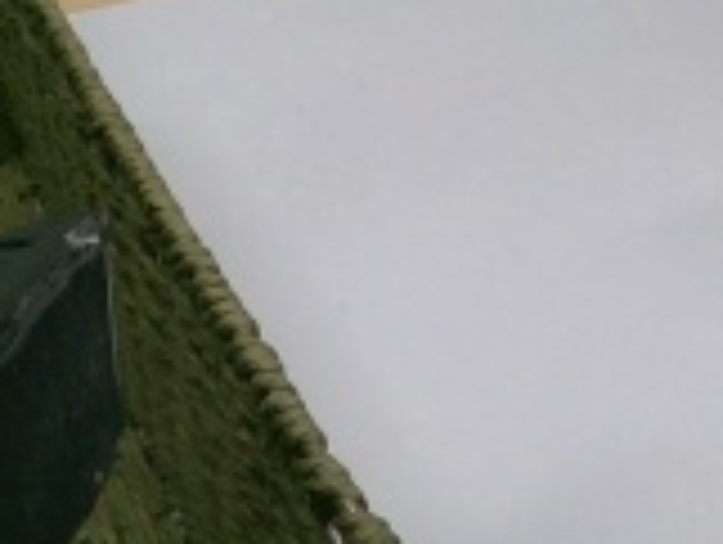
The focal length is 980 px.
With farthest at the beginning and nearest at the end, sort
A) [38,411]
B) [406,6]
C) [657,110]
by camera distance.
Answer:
[406,6] > [657,110] > [38,411]

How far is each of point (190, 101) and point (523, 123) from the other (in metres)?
0.146

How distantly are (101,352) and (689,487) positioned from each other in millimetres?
242

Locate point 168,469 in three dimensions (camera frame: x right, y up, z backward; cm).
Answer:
(-5.3, -5.4, -26.7)

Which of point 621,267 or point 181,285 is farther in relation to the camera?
point 621,267

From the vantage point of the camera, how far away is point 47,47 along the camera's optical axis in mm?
253

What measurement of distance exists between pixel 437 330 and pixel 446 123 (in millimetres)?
122

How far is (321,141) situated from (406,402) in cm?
14.0

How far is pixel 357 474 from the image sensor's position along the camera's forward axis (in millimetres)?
293

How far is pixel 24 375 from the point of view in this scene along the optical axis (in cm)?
8.1

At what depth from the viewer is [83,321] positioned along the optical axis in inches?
3.70

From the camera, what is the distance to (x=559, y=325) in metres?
0.341

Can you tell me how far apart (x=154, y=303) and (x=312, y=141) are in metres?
0.203

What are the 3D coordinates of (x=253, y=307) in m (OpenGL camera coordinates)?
(-0.037, -0.013, -0.339)

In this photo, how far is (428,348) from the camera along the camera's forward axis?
0.331m

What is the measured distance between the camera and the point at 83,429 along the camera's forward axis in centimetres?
9.4

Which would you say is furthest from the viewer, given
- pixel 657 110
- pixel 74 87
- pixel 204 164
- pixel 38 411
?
pixel 657 110

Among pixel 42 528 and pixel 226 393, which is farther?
pixel 226 393

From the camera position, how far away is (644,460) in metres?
0.302

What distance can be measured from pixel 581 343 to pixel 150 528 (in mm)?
156

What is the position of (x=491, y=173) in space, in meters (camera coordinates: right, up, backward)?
(0.054, 0.041, -0.401)

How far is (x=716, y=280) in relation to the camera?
0.362m

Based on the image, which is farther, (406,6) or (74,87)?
(406,6)
